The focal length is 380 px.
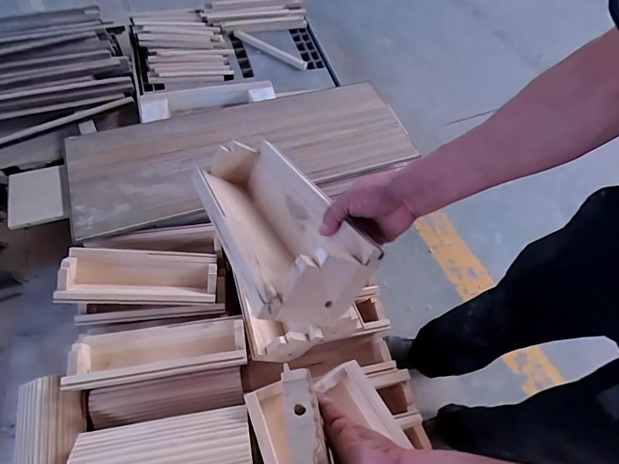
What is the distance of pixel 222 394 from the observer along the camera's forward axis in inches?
33.77

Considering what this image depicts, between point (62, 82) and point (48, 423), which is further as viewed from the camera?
point (62, 82)

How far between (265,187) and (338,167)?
605 mm

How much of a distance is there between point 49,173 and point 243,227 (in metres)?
0.789

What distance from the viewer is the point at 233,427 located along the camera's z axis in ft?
2.406

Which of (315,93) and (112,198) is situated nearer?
(112,198)

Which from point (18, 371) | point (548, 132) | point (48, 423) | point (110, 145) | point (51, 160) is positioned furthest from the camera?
point (51, 160)

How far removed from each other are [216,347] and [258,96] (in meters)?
0.843

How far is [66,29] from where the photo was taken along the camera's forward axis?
1.283 metres

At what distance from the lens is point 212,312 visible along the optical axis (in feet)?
3.158

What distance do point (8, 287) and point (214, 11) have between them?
125.9 cm

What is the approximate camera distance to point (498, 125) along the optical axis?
1.370 feet

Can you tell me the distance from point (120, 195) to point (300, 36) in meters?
1.143

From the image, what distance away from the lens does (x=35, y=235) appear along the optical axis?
3.834 ft

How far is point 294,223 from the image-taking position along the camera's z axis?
543 mm

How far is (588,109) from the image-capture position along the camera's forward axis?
381 mm

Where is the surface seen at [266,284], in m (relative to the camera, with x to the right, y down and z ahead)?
(-0.050, 0.059, 0.432)

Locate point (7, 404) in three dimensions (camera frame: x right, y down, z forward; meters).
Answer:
(-0.724, 0.414, 0.877)

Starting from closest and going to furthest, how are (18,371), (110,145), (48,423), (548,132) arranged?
(548,132), (48,423), (18,371), (110,145)

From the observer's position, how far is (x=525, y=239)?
1.344 meters

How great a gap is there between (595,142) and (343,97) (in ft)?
3.372

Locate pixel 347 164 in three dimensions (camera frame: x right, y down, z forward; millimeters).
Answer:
(117, -211, 1205)

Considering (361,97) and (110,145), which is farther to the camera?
(361,97)
